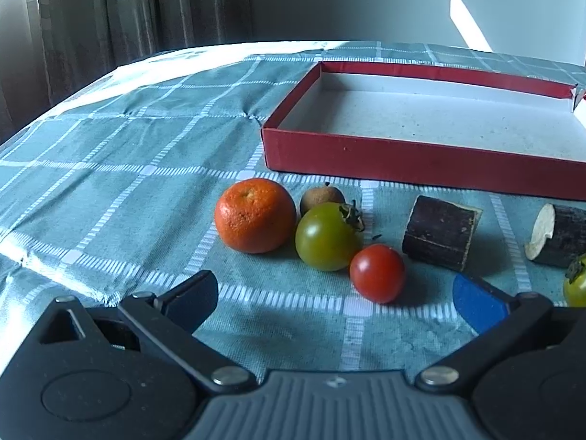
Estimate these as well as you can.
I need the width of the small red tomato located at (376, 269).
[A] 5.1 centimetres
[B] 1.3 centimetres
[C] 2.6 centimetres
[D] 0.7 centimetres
[C] 2.6 centimetres

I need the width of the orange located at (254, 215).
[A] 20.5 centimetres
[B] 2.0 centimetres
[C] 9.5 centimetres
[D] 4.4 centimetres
[D] 4.4 centimetres

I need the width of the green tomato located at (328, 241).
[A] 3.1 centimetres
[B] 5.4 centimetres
[A] 3.1 centimetres

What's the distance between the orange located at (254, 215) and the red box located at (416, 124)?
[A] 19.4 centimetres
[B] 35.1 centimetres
[A] 19.4 centimetres

